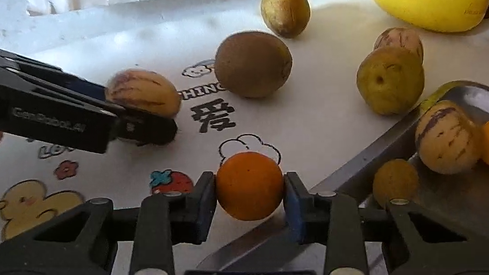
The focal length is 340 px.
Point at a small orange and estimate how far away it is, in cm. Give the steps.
Pixel: (249, 186)
Opposite edges: (250, 151), (250, 221)
Size in pixels = 221 - 151 = 70 px
Real size ≈ 2.8 cm
Distance = focal length · real size / size in pixels = 340 · 2.8 / 70 = 13.6 cm
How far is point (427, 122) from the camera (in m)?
0.183
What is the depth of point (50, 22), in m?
0.341
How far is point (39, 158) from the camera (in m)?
0.209
